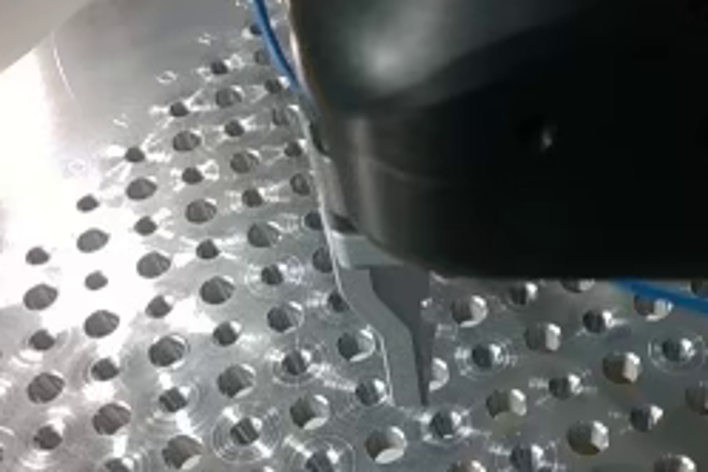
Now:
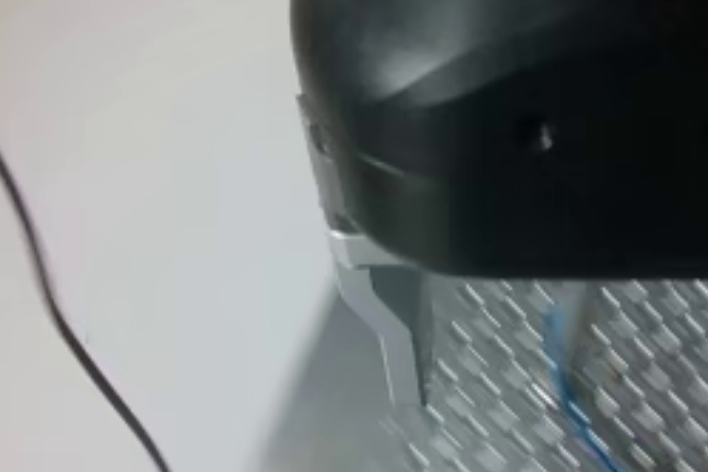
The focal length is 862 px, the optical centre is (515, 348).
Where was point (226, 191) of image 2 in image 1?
out of view
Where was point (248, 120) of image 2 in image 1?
out of view
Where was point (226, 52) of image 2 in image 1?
out of view
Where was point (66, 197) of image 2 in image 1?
out of view
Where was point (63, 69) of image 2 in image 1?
out of view
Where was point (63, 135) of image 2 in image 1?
out of view
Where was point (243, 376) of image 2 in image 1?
out of view
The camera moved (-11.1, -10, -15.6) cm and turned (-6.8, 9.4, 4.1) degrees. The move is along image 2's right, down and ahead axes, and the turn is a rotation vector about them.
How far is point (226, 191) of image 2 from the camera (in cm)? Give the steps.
Match in image 1: out of view, so can't triangulate
Depth ≈ 41.6 cm
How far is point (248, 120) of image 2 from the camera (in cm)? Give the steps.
Match in image 1: out of view, so can't triangulate
Depth ≈ 43.5 cm
